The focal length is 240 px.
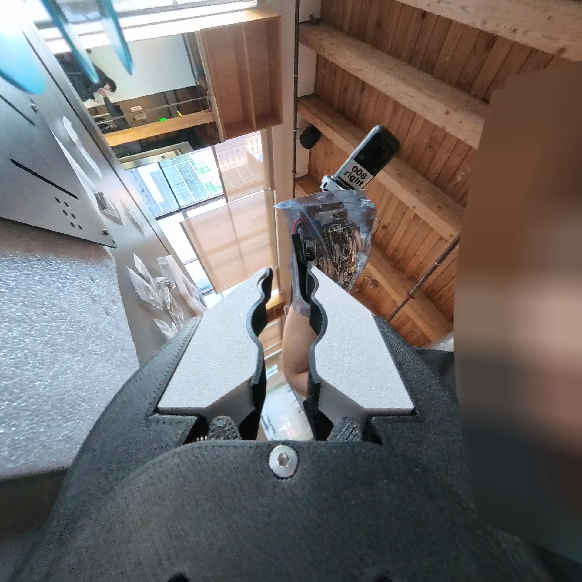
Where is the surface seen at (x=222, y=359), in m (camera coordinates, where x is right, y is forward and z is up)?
(-0.022, 0.077, -0.022)

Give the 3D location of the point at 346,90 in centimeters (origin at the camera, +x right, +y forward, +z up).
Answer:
(65.3, 288.1, 236.9)

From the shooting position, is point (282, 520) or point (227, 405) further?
point (227, 405)

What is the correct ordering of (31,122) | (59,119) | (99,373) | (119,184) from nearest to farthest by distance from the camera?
(99,373) → (31,122) → (59,119) → (119,184)

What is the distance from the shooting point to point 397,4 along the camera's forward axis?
2.039 metres

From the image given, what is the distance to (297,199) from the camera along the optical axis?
0.180 m

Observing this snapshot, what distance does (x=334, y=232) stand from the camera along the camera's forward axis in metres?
0.185

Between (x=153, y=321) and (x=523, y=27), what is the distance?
7.541 feet

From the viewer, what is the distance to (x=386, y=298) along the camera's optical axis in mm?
3957

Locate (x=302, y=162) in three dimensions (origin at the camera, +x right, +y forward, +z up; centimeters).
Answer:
(19.3, 413.8, 218.6)

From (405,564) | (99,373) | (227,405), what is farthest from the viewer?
(99,373)

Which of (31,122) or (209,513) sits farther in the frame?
(31,122)

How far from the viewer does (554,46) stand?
126.4 centimetres

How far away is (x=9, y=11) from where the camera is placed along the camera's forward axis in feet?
0.965

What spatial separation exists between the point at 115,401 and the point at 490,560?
0.277 ft

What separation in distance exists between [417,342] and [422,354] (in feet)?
12.221

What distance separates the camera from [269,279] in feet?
0.413

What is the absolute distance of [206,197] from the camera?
4104 millimetres

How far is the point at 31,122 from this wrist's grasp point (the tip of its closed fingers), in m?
0.212

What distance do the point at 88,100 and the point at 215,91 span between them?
4.087 ft

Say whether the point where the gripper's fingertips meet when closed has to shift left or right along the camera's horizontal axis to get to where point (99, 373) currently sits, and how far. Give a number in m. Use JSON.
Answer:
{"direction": "left", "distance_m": 0.095}

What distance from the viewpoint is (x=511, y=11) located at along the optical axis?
1342mm

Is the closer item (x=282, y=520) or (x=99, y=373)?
(x=282, y=520)

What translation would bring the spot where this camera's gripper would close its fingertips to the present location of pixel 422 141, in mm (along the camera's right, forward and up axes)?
(1266, 2205, 1427)

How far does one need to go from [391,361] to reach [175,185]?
4371 mm

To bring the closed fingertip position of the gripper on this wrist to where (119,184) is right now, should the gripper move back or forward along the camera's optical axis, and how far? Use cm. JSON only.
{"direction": "forward", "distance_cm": 30.5}

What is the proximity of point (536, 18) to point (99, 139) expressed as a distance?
2.174m
